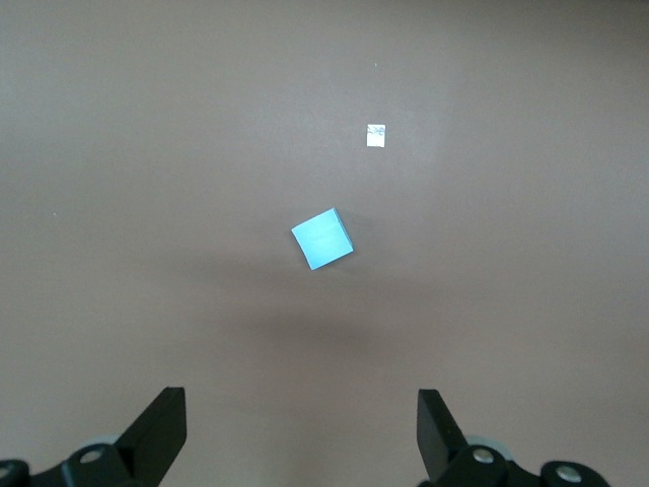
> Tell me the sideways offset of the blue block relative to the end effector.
Right: 0.4cm
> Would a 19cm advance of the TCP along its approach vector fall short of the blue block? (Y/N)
Y
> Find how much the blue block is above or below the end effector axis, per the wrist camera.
Up: 4.3cm
